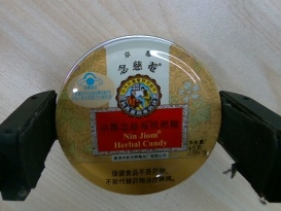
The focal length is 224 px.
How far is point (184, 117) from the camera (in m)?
0.077
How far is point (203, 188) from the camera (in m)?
0.129
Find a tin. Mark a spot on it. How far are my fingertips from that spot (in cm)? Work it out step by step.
Where the fingertips would meet: pixel (133, 106), depth ≈ 11.2 cm
Tin: pixel (137, 84), depth ≈ 7.4 cm
Ahead = object depth - fingertip depth = 7.4 - 11.2 = -3.8 cm
Right of the fingertips ≈ -0.2 cm
Down from the fingertips ≈ -1.0 cm
Distance = √(ahead² + right² + down²) = √((-3.8)² + (-0.2)² + (-1.0)²) = 3.9 cm
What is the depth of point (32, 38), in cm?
10.7
